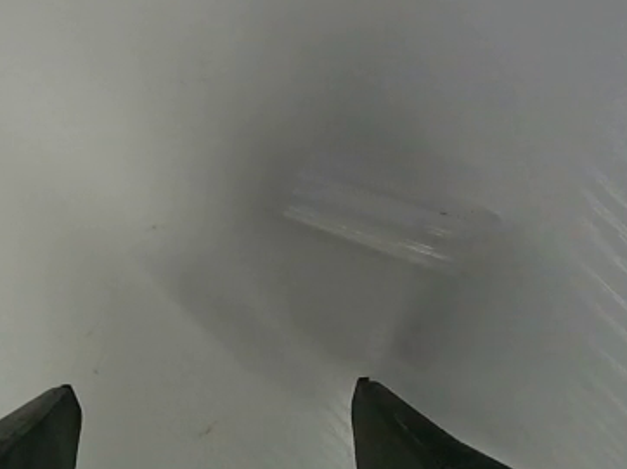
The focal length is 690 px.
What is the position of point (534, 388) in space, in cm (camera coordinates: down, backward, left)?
(3.3, -14.9, -4.7)

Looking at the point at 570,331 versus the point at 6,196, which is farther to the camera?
the point at 6,196

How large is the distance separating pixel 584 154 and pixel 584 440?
5.9cm

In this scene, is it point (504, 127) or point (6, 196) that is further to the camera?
point (6, 196)

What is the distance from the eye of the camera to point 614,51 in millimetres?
136

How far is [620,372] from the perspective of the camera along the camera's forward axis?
142mm

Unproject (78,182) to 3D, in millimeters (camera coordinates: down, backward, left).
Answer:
(-14, -183, 64)

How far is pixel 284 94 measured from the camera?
0.159 m

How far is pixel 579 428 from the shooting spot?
5.77 inches

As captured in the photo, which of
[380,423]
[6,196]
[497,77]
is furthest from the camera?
[6,196]

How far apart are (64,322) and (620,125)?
0.485 ft

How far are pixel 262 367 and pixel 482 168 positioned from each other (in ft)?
0.232

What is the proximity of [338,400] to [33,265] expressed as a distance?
0.097 meters

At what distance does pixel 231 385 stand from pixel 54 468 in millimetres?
61

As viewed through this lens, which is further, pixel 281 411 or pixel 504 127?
pixel 281 411

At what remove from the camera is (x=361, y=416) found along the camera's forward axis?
0.458 feet

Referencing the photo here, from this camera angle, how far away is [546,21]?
0.456 ft

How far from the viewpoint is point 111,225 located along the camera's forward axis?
0.595 feet

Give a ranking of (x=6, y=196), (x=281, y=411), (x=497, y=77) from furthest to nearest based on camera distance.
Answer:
(x=6, y=196), (x=281, y=411), (x=497, y=77)

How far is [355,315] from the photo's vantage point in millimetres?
161

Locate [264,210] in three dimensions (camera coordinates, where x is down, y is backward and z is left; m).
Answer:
(-0.006, -0.165, 0.012)

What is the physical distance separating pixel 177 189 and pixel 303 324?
47mm

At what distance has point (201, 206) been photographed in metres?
0.171
